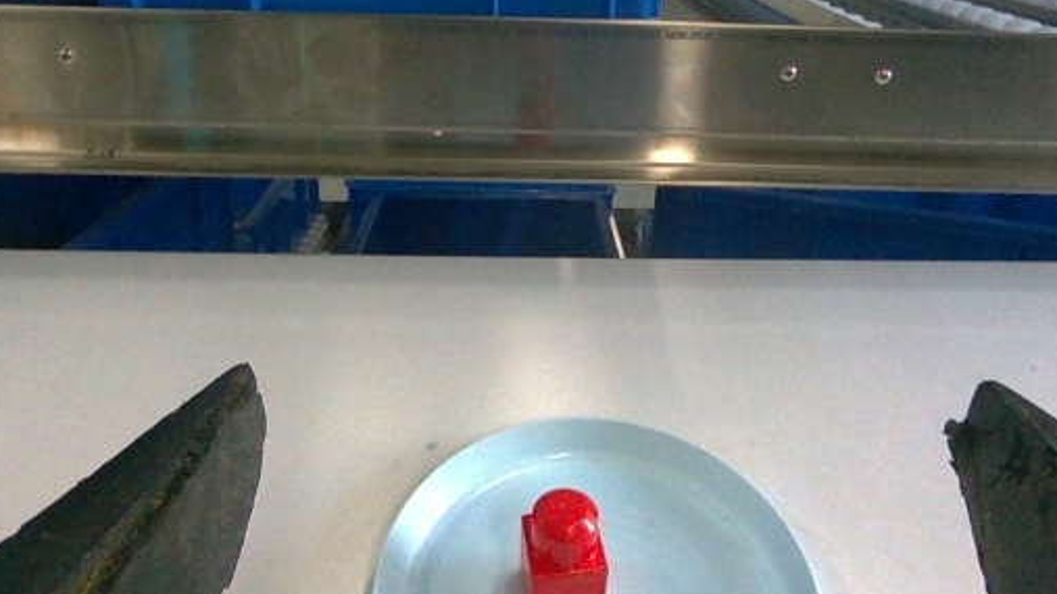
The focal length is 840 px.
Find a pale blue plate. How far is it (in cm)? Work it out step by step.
Pixel: (728, 588)
Edge pixels: (382, 555), (801, 555)
Size in the image = 801 − 382 = 419 px
Real size ≈ 17.9 cm
Depth = focal length × real size / size in the image = 840 × 17.9 / 419 = 35.9 cm
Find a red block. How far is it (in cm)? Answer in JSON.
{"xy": [568, 561], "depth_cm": 32.6}
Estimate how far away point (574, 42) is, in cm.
46.8
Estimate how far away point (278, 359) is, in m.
0.488
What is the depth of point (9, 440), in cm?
42.7
